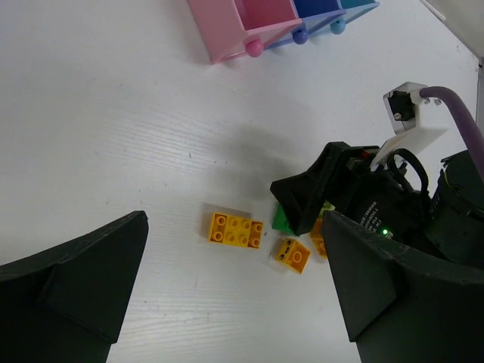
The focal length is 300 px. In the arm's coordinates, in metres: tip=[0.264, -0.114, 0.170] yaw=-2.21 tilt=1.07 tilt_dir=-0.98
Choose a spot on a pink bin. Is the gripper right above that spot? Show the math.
Pink bin: at (237, 28)
Going straight down, the gripper lands at: (150, 214)
Gap right in the image ≈ 0.057 m
Gap up in the image ≈ 0.170 m
Image right, in the arm's axes = (cos(yaw), sin(yaw)) = (cos(-2.21), sin(-2.21)) = (-0.597, -0.803)
Image up, in the arm's axes = (-sin(yaw), cos(yaw)) = (0.803, -0.597)
Move = gap right * image right + gap up * image up = 0.057 * (-0.597, -0.803) + 0.170 * (0.803, -0.597) = (0.102, -0.147) m
New position = tip + move = (0.264, -0.114) + (0.102, -0.147) = (0.366, -0.261) m
Distance to move = sqrt(0.102^2 + (-0.147)^2) = 0.179 m
Lined up (within 0.02 m)? 0.179 >= 0.02, so no
